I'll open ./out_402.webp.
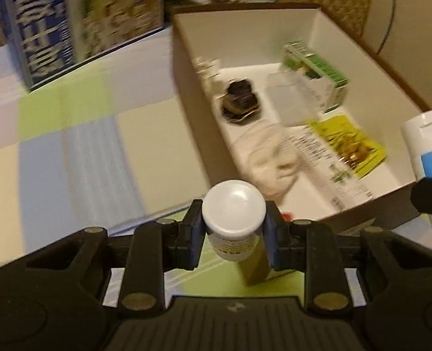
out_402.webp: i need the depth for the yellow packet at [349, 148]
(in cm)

40.4 cm.

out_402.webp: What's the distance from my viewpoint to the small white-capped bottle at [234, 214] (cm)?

13.2 cm.

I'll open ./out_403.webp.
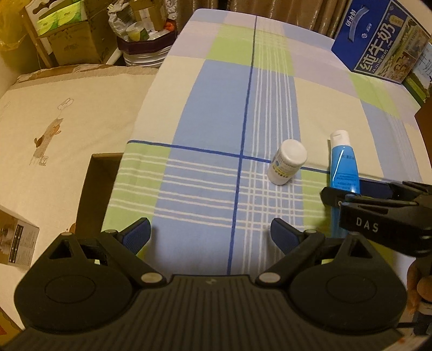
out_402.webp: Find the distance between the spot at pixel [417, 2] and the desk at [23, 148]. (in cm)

92.0 cm.

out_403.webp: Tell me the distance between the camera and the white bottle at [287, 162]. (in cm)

16.7 cm.

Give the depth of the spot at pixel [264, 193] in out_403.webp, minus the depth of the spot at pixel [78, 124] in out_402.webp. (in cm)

-22.1 cm.

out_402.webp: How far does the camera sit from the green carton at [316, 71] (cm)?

44.4 cm.

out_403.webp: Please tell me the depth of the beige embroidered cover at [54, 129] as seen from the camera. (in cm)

55.4 cm.

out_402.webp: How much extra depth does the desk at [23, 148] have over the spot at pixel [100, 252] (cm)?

29.3 cm.

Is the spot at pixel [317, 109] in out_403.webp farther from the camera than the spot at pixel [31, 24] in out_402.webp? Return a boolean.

False

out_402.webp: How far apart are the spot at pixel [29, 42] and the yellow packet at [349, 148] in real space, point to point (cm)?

46.9 cm.

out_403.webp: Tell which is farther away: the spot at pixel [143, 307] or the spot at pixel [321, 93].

The spot at pixel [321, 93].

